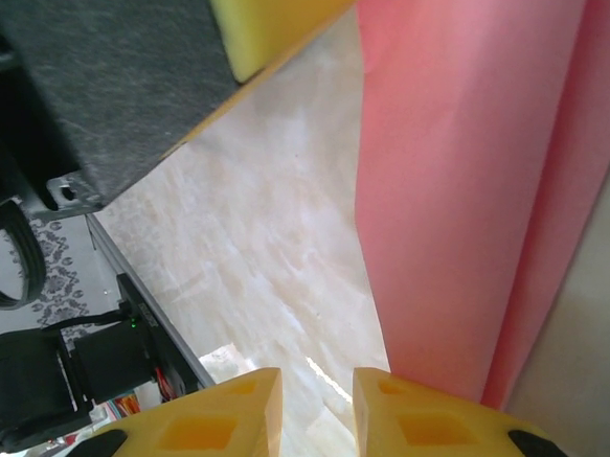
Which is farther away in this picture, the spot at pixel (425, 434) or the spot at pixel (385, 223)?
The spot at pixel (385, 223)

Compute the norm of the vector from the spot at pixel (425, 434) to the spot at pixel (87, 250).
~64.6cm

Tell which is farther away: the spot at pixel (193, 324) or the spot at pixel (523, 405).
The spot at pixel (193, 324)

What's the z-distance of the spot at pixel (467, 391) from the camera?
~8.9cm

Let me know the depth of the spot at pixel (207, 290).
~22.4cm

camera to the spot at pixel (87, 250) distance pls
~61.7cm

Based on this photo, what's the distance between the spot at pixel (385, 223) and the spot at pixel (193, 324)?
~20.8cm

